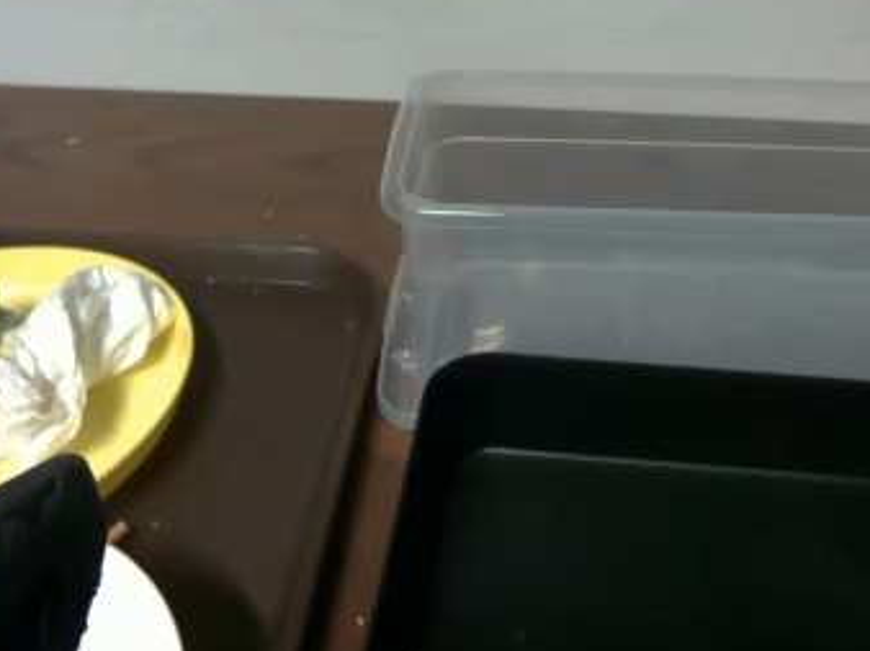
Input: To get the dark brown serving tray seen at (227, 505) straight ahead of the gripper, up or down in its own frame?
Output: Down.
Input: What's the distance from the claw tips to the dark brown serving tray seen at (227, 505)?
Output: About 23.2 cm.
